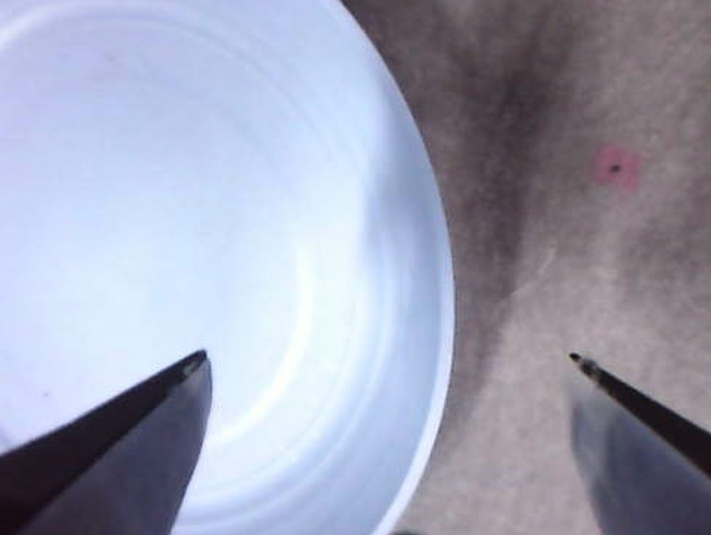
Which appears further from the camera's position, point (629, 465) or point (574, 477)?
point (574, 477)

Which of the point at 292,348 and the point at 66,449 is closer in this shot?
the point at 66,449

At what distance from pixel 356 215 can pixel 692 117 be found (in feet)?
0.282

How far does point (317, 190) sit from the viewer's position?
180 millimetres

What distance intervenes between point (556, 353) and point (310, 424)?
0.074 meters

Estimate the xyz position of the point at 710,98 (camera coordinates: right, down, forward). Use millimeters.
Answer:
(82, -39, 147)

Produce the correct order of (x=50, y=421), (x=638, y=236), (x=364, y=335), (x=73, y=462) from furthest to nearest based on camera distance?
(x=50, y=421) → (x=364, y=335) → (x=638, y=236) → (x=73, y=462)

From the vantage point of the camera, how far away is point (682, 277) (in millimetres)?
156

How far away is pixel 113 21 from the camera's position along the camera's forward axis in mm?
189

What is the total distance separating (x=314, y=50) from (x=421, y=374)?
0.297ft

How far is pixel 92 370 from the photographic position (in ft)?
0.702

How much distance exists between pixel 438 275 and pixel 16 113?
140mm

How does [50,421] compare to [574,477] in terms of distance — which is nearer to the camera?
[574,477]

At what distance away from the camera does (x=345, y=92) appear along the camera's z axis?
0.565 ft

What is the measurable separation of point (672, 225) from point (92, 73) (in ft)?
0.537

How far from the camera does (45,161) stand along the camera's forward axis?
0.205 metres

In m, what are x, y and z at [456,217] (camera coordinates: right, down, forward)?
(0.026, -0.013, 0.170)

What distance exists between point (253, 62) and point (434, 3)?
2.02 inches

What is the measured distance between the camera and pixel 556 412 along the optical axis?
0.171m

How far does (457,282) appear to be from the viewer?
173 mm

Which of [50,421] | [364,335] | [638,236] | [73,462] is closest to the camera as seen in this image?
[73,462]

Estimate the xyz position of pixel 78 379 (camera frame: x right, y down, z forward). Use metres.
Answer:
(-0.087, 0.035, 0.216)

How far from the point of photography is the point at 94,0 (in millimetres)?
190
